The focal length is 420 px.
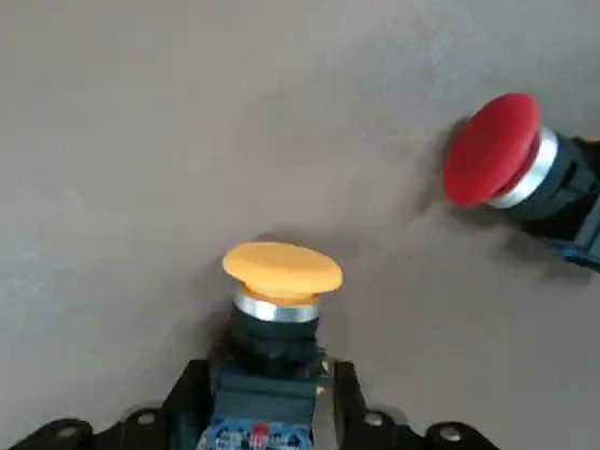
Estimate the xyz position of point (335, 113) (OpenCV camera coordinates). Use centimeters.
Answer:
(1.2, -3.9, 14.8)

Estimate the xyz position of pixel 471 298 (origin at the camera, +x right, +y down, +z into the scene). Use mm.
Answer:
(66, 28, 160)

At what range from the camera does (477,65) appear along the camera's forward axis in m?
0.149

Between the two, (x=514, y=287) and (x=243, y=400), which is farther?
(x=514, y=287)

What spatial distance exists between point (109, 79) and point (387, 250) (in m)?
0.114

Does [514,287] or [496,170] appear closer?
[496,170]

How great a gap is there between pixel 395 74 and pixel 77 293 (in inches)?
5.43

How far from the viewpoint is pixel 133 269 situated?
5.92 inches

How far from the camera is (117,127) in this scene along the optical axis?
0.473 ft

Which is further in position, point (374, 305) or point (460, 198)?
point (374, 305)

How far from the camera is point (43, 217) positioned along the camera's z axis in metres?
0.146

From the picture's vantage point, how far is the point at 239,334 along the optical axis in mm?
131

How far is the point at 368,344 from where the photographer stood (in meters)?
0.159

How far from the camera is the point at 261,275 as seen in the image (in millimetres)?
124

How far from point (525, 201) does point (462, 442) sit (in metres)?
0.073

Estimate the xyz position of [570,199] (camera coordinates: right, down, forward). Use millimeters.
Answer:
(81, -7, 126)

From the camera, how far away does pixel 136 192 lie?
147mm

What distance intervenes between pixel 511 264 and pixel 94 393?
166 mm

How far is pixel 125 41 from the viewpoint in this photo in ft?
0.463

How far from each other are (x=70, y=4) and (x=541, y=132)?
6.01 inches

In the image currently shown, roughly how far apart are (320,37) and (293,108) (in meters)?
0.025
